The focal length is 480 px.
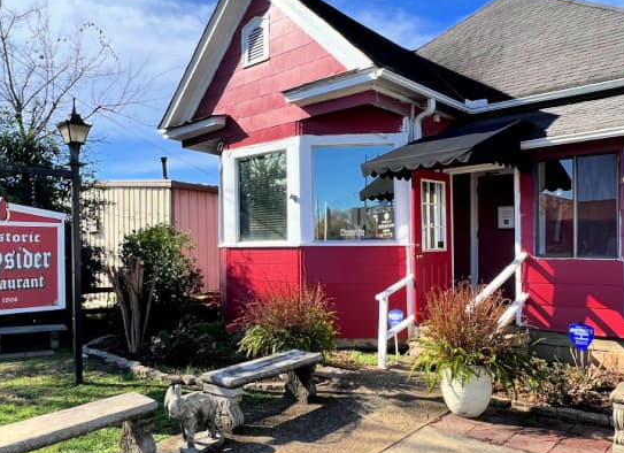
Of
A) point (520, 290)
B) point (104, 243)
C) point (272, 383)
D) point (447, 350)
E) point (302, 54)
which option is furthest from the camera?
point (104, 243)

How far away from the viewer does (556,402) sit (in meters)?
4.82

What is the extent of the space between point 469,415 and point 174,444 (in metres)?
2.73

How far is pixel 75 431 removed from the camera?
3163 millimetres

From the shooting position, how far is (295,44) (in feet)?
26.4

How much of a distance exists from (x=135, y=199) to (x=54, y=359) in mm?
6601

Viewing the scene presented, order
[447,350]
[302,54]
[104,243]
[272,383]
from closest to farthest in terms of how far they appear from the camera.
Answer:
1. [447,350]
2. [272,383]
3. [302,54]
4. [104,243]

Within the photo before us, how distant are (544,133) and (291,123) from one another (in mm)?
3749

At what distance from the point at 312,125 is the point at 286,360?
13.5 feet

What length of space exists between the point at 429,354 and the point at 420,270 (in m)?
2.79

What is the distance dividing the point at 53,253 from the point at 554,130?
6.65 meters

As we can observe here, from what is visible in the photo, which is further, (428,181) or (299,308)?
(428,181)

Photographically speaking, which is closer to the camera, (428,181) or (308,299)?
(308,299)

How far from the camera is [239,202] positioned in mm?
8764

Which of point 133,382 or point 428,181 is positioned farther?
point 428,181

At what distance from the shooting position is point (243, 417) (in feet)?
14.1

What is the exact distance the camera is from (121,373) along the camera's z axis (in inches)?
245

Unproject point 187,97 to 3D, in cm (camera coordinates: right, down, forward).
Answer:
(-253, -263, 963)

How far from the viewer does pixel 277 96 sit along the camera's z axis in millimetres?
8174

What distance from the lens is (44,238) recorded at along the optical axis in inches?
231

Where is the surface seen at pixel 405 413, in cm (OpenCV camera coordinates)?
(92, 185, 472)

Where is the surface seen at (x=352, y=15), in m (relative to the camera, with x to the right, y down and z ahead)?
(0.86, -4.53, 10.27)

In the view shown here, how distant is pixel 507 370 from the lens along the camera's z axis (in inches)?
176
